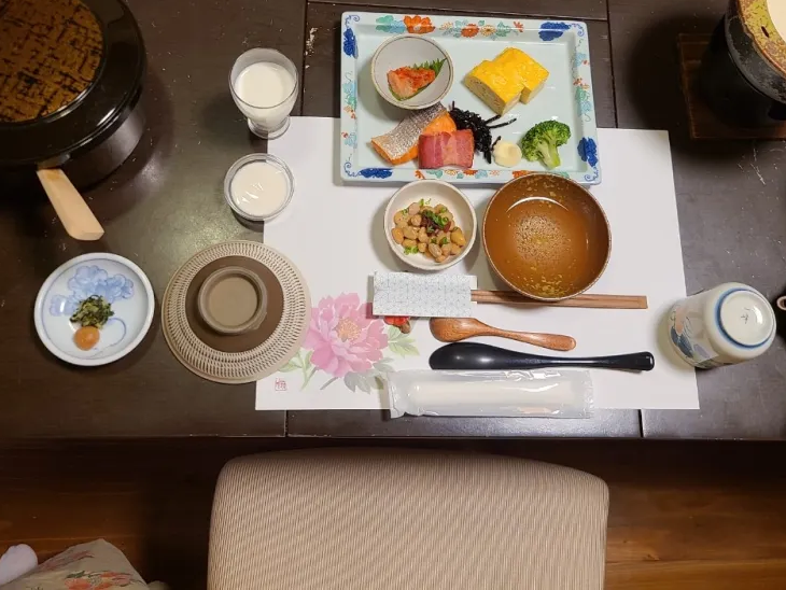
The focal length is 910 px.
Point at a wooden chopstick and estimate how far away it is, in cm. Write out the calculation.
Location: (562, 303)
Opposite edges: (472, 296), (646, 303)
Apparent size = sqrt((646 - 472)^2 + (303 - 296)^2) = 174 px
Physical size ≈ 15.2 cm
Depth = focal length * physical size / apparent size = 910 * 15.2 / 174 = 79.5 cm
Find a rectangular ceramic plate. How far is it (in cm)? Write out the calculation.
Location: (465, 57)
Opposite edges: (342, 92), (590, 92)
Apparent size = 590 - 342 = 248 px
Physical size ≈ 23.0 cm
Depth = focal length * physical size / apparent size = 910 * 23.0 / 248 = 84.4 cm
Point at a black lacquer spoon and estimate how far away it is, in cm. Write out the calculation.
Location: (529, 361)
Opposite edges: (432, 356), (654, 363)
Apparent size = sqrt((654 - 432)^2 + (363 - 356)^2) = 222 px
Physical size ≈ 18.7 cm
Depth = focal length * physical size / apparent size = 910 * 18.7 / 222 = 76.7 cm
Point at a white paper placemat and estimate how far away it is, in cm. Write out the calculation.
Location: (381, 349)
Opposite edges: (265, 239), (682, 281)
Apparent size = sqrt((682 - 265)^2 + (281 - 239)^2) = 419 px
Physical size ≈ 36.4 cm
Depth = focal length * physical size / apparent size = 910 * 36.4 / 419 = 79.1 cm
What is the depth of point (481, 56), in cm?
86.2
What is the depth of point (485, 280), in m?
0.797
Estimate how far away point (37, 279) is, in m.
0.750
